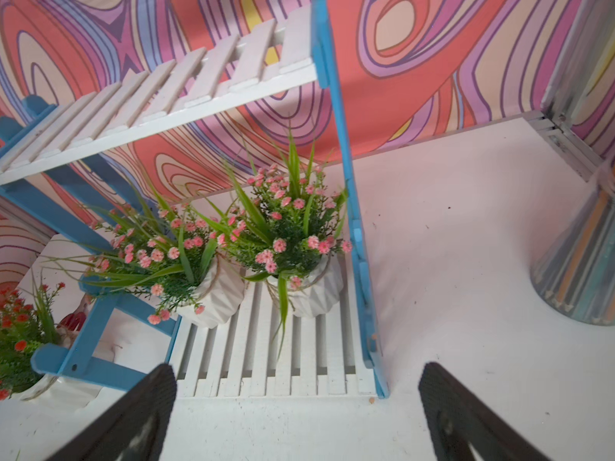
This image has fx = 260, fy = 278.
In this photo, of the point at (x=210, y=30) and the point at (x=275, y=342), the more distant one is the point at (x=210, y=30).
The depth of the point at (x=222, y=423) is three hundred seven millimetres.
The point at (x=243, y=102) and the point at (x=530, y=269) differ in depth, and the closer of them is the point at (x=243, y=102).
